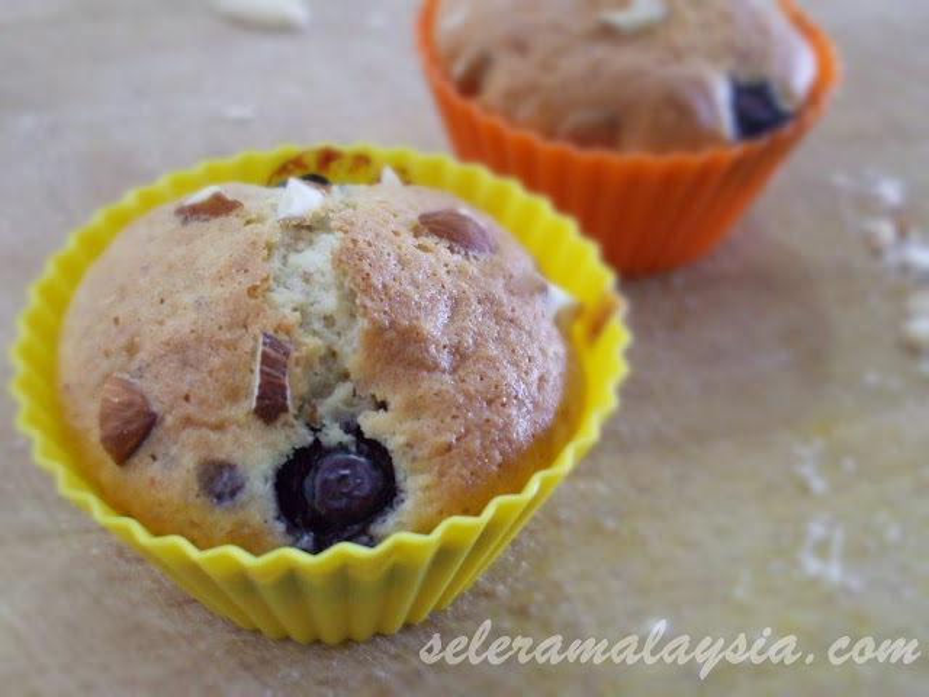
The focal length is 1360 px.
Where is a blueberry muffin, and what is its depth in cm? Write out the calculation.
Position in the image: (315, 365)
Opposite edges: (58, 378), (572, 356)
Size in pixels = √((572 − 58)² + (378 − 356)²) = 514 px
Physical size ≈ 5.7 cm
Depth = focal length × physical size ÷ size in pixels = 1360 × 5.7 ÷ 514 = 15.1 cm
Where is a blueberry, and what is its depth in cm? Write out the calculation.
Position in the image: (334, 491)
Opposite edges: (288, 529), (386, 449)
Size in pixels = √((386 − 288)² + (529 − 449)²) = 127 px
Physical size ≈ 1.4 cm
Depth = focal length × physical size ÷ size in pixels = 1360 × 1.4 ÷ 127 = 15.0 cm
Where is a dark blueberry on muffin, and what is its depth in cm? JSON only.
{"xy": [756, 109], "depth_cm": 20.9}
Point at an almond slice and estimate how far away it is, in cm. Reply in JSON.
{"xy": [124, 417], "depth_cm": 14.8}
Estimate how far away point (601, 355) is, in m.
0.174
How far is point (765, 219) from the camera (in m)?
0.241
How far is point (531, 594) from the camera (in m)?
0.180
